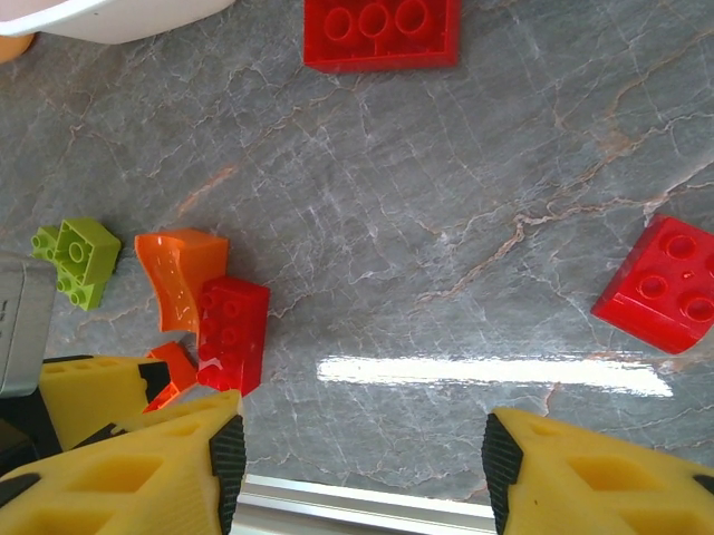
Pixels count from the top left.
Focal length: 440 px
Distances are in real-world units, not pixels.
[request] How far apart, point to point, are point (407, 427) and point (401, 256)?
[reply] 3.6 inches
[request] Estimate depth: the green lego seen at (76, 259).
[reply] 11.0 inches
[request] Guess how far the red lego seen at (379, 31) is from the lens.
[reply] 6.9 inches
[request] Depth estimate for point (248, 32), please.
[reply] 8.8 inches
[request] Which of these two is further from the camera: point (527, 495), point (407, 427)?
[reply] point (407, 427)
